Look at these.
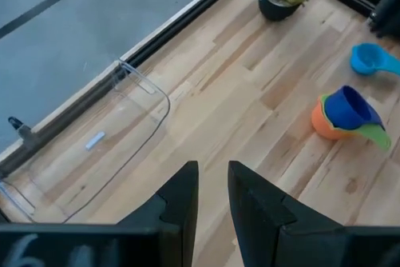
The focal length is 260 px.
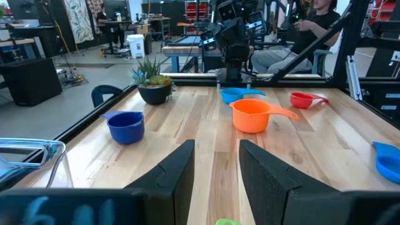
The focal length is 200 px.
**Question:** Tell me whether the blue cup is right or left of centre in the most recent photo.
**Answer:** Left

